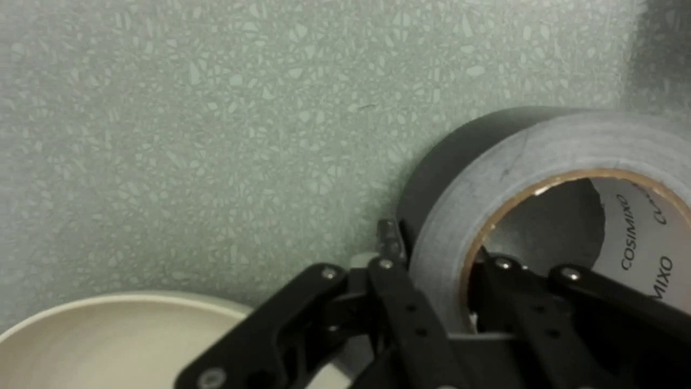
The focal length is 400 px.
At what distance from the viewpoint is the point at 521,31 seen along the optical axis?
16.9 cm

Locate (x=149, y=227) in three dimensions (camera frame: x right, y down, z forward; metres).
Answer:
(-0.104, 0.016, 0.207)

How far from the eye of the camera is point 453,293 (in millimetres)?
138

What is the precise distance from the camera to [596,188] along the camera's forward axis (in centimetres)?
18.1

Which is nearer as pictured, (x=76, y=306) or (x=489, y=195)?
(x=489, y=195)

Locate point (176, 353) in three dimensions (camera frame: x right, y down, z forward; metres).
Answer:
(-0.096, 0.088, 0.222)

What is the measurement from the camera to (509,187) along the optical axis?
0.423 feet

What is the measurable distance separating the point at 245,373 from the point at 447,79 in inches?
5.70

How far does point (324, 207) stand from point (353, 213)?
0.015 meters

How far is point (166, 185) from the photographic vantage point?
200 mm

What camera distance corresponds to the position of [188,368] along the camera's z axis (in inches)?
3.38

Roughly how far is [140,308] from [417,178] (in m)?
0.155

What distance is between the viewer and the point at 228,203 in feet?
0.659

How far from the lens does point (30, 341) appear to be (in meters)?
0.197

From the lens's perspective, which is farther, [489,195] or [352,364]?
[352,364]

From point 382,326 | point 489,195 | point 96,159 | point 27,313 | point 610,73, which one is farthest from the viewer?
point 27,313

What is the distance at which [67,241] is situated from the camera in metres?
0.212

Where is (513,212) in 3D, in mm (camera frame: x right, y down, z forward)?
(79, 7, 188)

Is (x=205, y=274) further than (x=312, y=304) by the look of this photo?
Yes

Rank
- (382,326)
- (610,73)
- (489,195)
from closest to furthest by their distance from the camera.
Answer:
(382,326) → (489,195) → (610,73)

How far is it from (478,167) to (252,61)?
4.39 inches

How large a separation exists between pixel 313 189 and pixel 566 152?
0.367ft

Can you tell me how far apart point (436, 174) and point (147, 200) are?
146 mm
